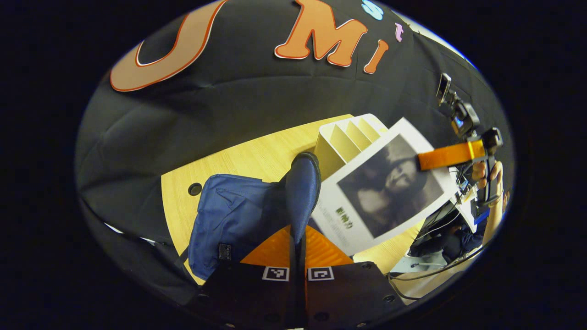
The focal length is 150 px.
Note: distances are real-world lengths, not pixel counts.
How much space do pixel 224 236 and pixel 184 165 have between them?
40.8cm

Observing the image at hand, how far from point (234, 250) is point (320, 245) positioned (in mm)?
241

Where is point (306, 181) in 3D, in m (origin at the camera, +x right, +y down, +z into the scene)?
(0.013, 0.015, 0.138)

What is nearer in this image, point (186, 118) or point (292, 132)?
point (186, 118)

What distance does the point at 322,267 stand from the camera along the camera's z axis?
66 millimetres

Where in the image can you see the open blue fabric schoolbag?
(229, 215)

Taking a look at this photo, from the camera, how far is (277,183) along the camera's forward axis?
1.332 ft

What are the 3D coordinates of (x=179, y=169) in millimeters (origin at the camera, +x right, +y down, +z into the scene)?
(-457, 10, 468)

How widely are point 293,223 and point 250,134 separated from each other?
52.2cm

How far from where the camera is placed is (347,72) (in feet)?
1.595

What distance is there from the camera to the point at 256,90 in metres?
0.382

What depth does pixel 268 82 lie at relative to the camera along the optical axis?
14.72 inches

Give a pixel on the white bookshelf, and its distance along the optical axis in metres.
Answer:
[346,134], 0.437 metres

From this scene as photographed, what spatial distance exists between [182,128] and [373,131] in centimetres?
67.9

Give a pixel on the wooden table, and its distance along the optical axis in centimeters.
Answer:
(239, 160), 54.9 centimeters

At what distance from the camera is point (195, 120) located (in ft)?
1.138

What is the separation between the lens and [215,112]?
0.372 metres

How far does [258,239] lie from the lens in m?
0.278

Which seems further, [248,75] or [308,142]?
[308,142]

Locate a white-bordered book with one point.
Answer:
[383, 187]

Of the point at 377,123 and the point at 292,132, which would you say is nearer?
the point at 377,123
